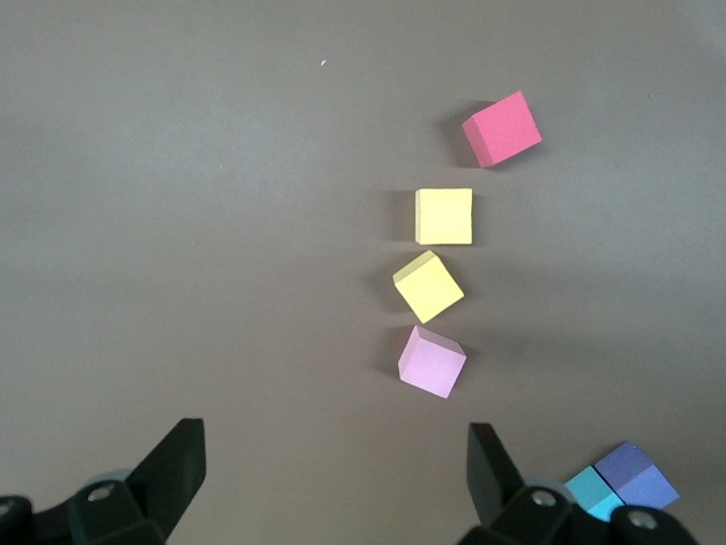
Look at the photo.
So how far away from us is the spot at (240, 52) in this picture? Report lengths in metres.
0.554 m.
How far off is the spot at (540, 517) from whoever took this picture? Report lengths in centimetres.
9.7 cm.
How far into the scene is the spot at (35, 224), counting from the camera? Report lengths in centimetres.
59.2 cm.
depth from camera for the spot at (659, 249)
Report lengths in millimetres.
578 mm.
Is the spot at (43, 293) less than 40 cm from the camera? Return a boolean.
False
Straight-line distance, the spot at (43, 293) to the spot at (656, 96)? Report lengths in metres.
0.840 m.
